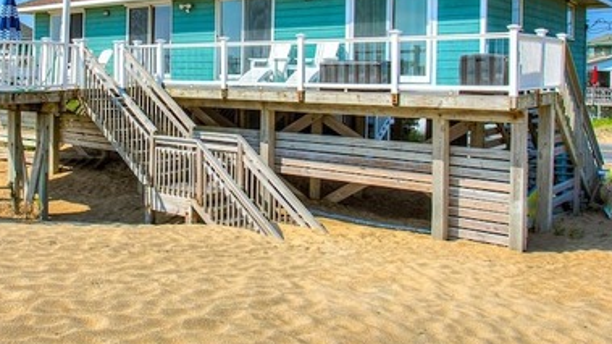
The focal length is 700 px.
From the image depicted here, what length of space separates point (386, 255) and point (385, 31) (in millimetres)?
5946

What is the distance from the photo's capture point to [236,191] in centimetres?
1100

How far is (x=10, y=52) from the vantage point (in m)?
12.0

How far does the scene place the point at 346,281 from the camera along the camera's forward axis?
25.7ft

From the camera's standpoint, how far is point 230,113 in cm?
1676

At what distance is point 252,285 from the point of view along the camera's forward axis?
695 centimetres

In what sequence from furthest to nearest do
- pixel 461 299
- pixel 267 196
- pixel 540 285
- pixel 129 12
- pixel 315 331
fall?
pixel 129 12 > pixel 267 196 > pixel 540 285 > pixel 461 299 > pixel 315 331

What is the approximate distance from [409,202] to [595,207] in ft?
11.9

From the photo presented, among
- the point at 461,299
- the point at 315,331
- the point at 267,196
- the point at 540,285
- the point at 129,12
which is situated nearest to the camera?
the point at 315,331

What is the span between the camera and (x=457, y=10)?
1365cm

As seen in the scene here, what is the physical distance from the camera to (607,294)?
915 cm

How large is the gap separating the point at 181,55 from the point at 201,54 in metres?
0.57

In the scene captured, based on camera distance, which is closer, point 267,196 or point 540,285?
point 540,285

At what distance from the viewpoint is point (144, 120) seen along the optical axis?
12.4 m

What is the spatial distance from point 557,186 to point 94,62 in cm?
922

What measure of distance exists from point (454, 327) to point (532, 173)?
9396 mm

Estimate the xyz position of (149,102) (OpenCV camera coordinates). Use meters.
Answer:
(-3.08, -1.37, 13.38)

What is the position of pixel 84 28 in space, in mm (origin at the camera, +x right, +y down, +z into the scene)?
(-6528, -4254, 19688)

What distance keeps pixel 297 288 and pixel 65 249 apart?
8.76 ft

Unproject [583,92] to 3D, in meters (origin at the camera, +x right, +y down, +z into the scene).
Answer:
(6.09, -1.81, 16.70)

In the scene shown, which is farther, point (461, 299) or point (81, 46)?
point (81, 46)

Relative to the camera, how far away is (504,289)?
8.71 metres

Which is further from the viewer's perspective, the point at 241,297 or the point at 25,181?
the point at 25,181
